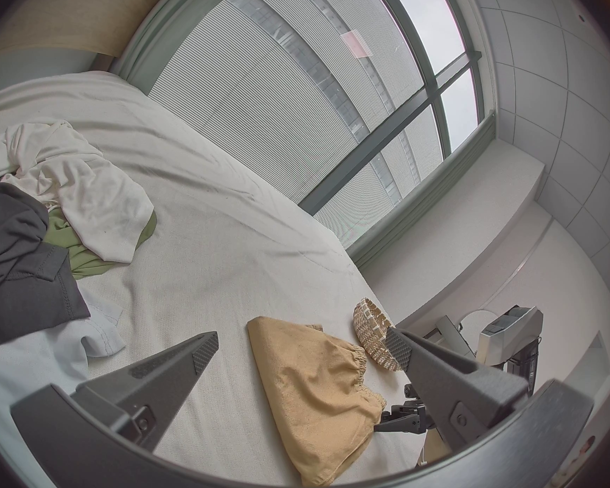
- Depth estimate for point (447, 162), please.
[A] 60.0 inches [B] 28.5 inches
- A
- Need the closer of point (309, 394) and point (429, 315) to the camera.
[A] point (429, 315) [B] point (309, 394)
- B
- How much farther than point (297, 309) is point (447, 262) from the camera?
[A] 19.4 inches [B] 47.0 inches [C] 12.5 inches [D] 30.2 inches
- B
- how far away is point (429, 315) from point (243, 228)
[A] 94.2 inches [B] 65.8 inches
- A
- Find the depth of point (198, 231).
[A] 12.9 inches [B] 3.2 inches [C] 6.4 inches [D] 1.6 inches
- A
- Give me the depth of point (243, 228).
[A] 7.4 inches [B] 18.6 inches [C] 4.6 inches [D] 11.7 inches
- B
